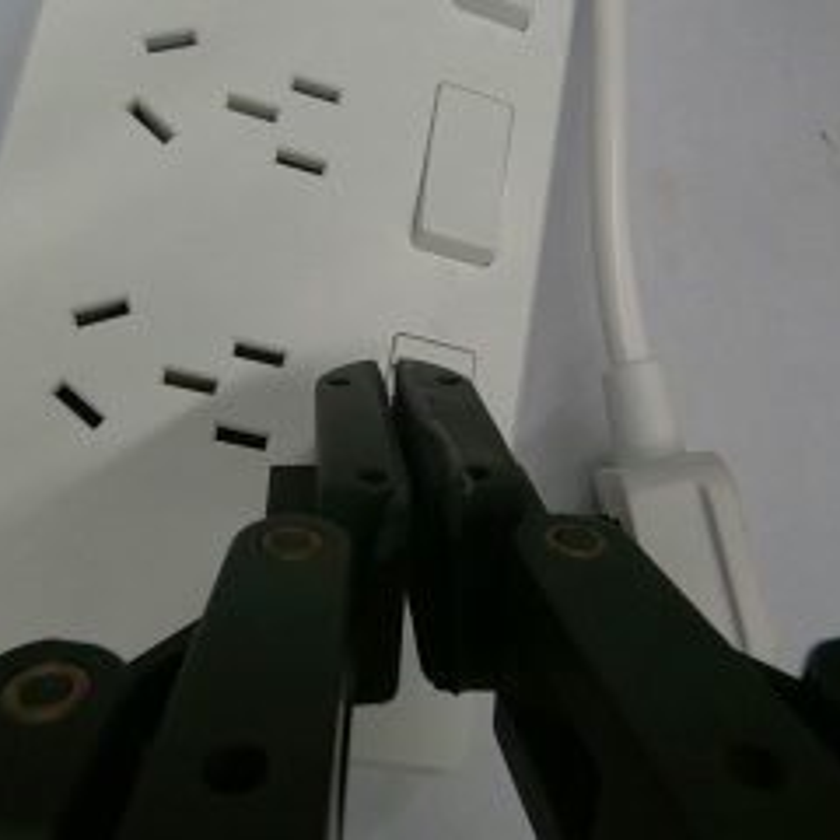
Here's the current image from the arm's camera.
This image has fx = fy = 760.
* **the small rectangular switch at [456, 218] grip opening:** 1.3 cm
